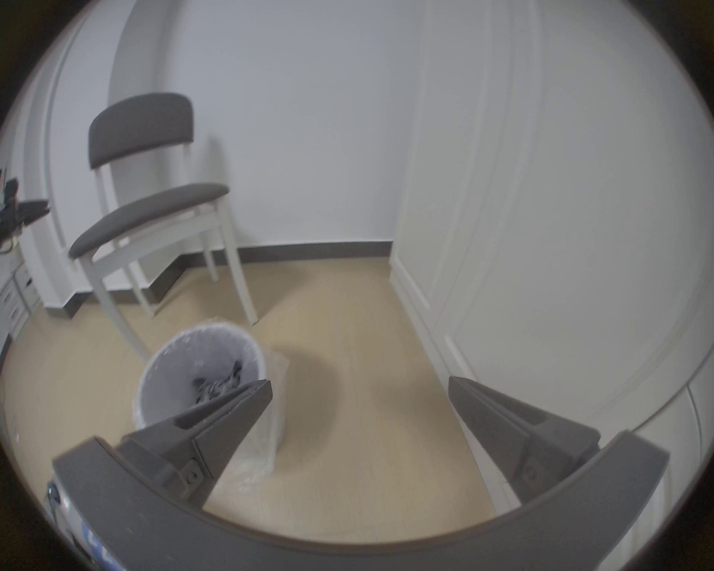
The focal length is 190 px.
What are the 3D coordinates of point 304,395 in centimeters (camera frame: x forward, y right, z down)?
(44.1, -13.4, 27.6)

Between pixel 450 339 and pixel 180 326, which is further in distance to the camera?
pixel 180 326

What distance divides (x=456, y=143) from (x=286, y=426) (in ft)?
2.45

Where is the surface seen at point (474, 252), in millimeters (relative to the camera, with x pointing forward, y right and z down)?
(337, 229, -66)

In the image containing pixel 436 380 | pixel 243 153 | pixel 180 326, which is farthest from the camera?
pixel 243 153

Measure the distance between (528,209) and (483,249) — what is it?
11.3cm

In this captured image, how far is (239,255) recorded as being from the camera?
2.870 ft

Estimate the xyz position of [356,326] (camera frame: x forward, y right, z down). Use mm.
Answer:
(645, -3, 134)

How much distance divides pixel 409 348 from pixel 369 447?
1.027ft

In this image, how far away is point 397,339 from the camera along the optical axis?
608 mm

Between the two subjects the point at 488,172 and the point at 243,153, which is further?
the point at 243,153

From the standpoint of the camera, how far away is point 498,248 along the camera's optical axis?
0.916 ft

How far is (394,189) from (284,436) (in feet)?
3.23

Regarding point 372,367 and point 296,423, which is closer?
point 296,423

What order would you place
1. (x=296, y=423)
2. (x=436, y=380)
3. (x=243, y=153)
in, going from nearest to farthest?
(x=296, y=423) → (x=436, y=380) → (x=243, y=153)

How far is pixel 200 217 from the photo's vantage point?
35.3 cm

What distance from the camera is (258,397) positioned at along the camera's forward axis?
0.07 metres

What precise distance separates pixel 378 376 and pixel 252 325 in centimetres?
44.3

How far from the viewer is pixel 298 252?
93.5cm

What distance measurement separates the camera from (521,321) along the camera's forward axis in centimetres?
23.8

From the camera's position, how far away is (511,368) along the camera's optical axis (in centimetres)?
25.1

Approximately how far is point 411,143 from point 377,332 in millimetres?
636

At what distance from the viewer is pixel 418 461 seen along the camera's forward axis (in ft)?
1.06
